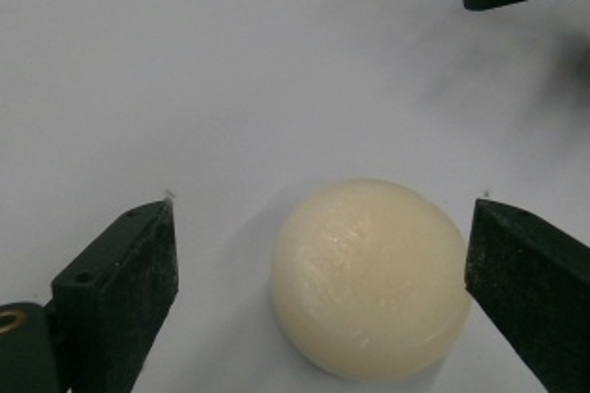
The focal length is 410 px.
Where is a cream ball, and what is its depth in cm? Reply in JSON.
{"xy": [369, 279], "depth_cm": 12.6}
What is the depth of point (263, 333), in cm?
14.8
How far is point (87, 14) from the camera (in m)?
0.245
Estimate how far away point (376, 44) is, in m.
0.244
